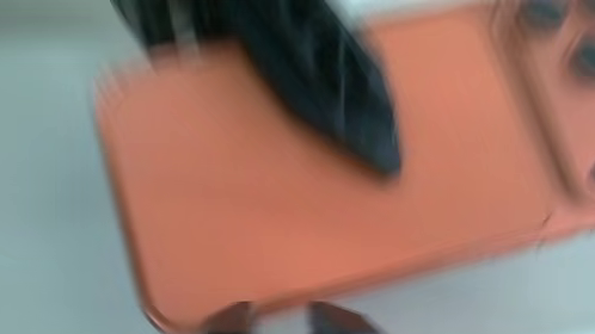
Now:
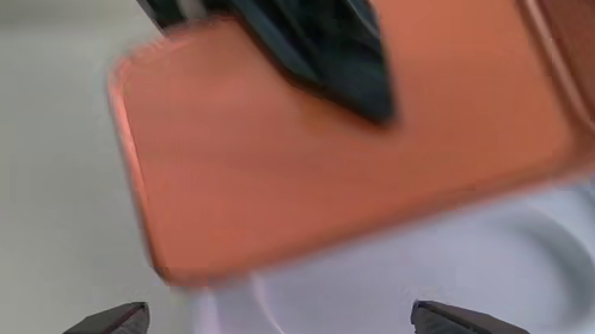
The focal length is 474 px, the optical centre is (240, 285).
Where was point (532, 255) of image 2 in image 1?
out of view
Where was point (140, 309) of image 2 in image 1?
on the gripper
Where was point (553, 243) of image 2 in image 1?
out of view
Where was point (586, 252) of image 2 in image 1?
out of view
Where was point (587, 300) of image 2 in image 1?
out of view
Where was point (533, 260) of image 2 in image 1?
out of view
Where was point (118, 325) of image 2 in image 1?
on the gripper
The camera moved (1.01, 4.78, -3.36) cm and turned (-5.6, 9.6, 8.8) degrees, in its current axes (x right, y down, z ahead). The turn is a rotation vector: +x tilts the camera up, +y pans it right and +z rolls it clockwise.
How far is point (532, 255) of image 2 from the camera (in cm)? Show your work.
In image 1: out of view, so can't triangulate
Depth: about 19.7 cm
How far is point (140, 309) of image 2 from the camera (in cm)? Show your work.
In image 1: it moves with the camera, so can't triangulate
Depth: about 9.6 cm
